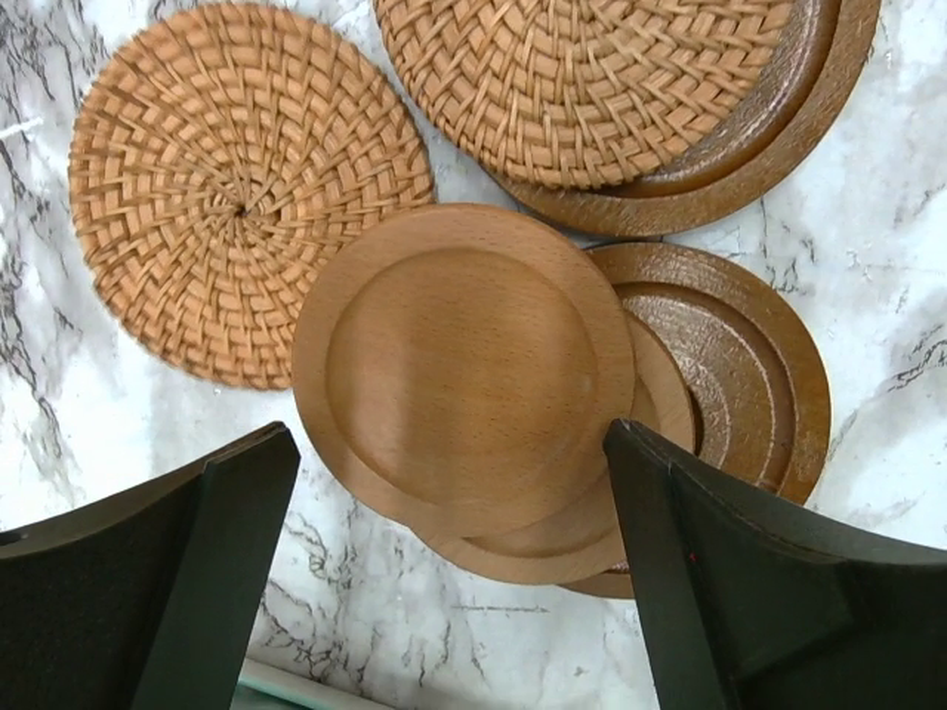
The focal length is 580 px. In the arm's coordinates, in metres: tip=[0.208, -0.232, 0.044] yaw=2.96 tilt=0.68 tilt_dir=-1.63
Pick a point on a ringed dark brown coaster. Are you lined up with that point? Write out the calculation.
Ringed dark brown coaster: pixel (742, 346)
Where the gripper would land if lowered vertically: (453, 429)
Offset right in the image ≈ 0.079 m
Offset up in the image ≈ 0.020 m
Image right, in the arm's axes = (cos(yaw), sin(yaw)) = (cos(2.96), sin(2.96)) = (-0.984, 0.181)
Image up, in the arm's axes = (-sin(yaw), cos(yaw)) = (-0.181, -0.984)
Move = offset right · image right + offset up · image up = 0.079 · (-0.984, 0.181) + 0.020 · (-0.181, -0.984) = (-0.081, -0.005) m
New position = tip + move = (0.208, -0.232) + (-0.081, -0.005) = (0.127, -0.237) m
Length of the move = √((-0.081)² + (-0.005)²) = 0.081 m
Lined up (within 0.02 m)? 0.081 ≥ 0.02, so no
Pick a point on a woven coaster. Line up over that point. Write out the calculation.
Woven coaster: pixel (241, 144)
Where the gripper would land if lowered vertically: (453, 429)
Offset right in the image ≈ -0.061 m
Offset up in the image ≈ 0.075 m
Image right, in the arm's axes = (cos(yaw), sin(yaw)) = (cos(2.96), sin(2.96)) = (-0.984, 0.181)
Image up, in the arm's axes = (-sin(yaw), cos(yaw)) = (-0.181, -0.984)
Move = offset right · image right + offset up · image up = -0.061 · (-0.984, 0.181) + 0.075 · (-0.181, -0.984) = (0.046, -0.085) m
New position = tip + move = (0.208, -0.232) + (0.046, -0.085) = (0.254, -0.317) m
Length of the move = √(0.046² + (-0.085)²) = 0.097 m
Lined up before the move (within 0.02 m)? 0.097 ≥ 0.02, so no
